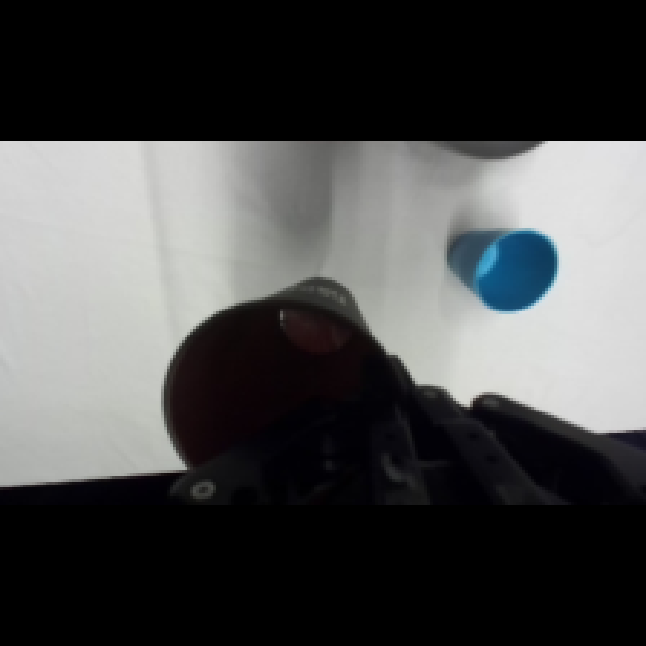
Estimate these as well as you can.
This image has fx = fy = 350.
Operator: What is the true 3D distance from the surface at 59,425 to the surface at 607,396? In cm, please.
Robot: 72.9 cm
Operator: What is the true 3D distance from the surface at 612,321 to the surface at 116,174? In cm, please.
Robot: 59.6 cm
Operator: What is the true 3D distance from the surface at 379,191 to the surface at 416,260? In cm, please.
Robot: 8.7 cm
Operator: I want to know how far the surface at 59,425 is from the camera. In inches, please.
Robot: 17.1 in
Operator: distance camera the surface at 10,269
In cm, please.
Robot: 36.2 cm
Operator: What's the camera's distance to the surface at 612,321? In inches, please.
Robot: 17.5 in
